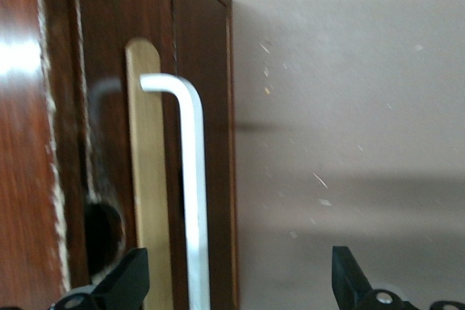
quick check: the handle seen at (180, 87) left or right of the tool tip
=> Left, judging by the image.
how much up/down does the arm need to go, in the gripper's frame, to face the handle seen at (180, 87) straight on
(in cm)
=> Go 9.0 centimeters up.
In the approach direction, what's the distance between the fingertips and the handle seen at (180, 87) (cm)?
=> Around 1.1 centimeters forward.
